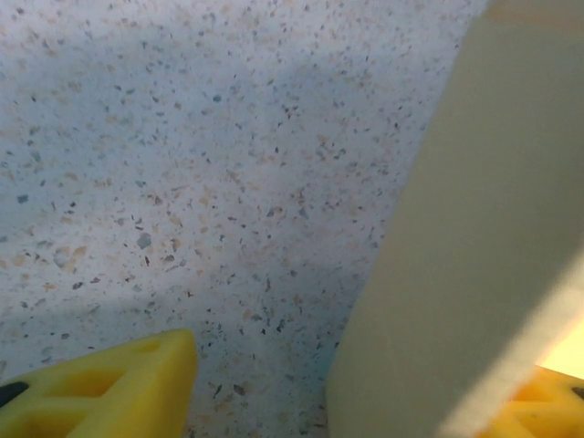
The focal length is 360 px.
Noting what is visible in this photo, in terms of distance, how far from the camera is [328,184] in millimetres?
136

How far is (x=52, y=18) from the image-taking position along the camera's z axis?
0.136 meters

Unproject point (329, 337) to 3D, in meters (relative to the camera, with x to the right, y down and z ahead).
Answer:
(0.012, 0.039, 0.116)

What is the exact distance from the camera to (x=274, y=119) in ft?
0.466

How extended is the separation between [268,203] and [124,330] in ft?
0.201

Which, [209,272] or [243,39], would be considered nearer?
[209,272]

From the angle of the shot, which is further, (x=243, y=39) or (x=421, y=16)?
(x=421, y=16)

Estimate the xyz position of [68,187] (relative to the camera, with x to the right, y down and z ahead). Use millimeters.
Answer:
(-72, -10, 114)

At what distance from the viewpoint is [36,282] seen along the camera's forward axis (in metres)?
0.102

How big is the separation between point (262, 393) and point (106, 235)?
68 millimetres

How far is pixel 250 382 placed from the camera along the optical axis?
0.345ft

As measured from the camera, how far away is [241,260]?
0.388 feet

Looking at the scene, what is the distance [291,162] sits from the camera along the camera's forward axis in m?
0.136

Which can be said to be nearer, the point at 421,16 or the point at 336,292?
the point at 336,292

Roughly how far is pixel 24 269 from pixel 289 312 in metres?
0.080

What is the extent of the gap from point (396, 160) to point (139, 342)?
0.116m

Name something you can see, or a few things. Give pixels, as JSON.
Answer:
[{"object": "pale panel", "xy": [455, 227]}]

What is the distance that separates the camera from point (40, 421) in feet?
0.193
